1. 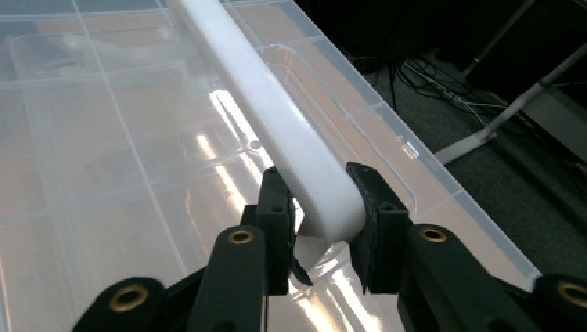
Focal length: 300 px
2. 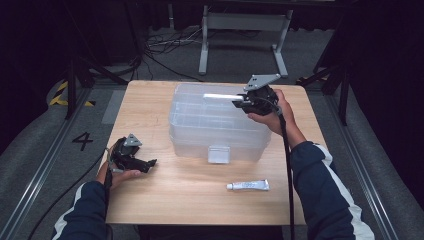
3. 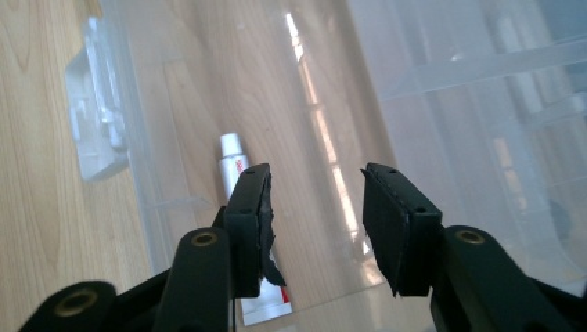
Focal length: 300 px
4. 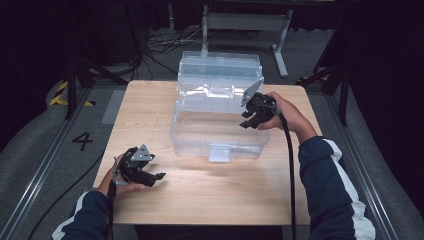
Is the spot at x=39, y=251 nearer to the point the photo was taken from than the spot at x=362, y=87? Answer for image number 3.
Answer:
yes
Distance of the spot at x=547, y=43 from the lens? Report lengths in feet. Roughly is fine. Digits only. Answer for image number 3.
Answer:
1
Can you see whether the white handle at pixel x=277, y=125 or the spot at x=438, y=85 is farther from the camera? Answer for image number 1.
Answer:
spot at x=438, y=85
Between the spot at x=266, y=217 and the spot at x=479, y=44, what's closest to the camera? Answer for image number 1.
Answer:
spot at x=266, y=217
